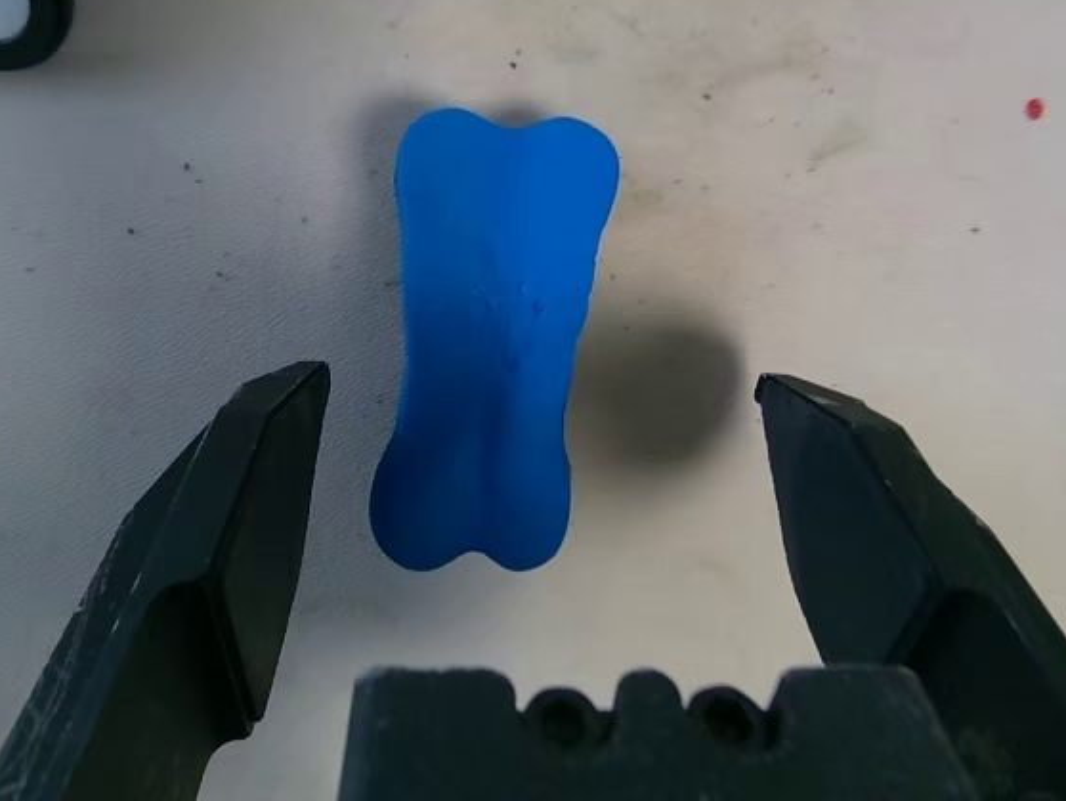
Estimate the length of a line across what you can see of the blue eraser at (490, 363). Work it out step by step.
Actual size: about 6.6 cm
Opposite edges: (475, 550), (510, 127)
Size in the image = sqrt((510 - 475)^2 + (550 - 127)^2) = 424 px
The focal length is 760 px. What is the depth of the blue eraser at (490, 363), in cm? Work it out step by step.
Distance = focal length * actual size / size in the image = 760 * 6.6 / 424 = 11.8 cm
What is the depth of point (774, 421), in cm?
11.7
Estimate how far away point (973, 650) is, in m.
0.07
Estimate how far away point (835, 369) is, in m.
0.14
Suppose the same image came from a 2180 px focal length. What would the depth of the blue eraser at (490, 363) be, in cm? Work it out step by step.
Distance = focal length * actual size / size in the image = 2180 * 6.6 / 424 = 33.9 cm
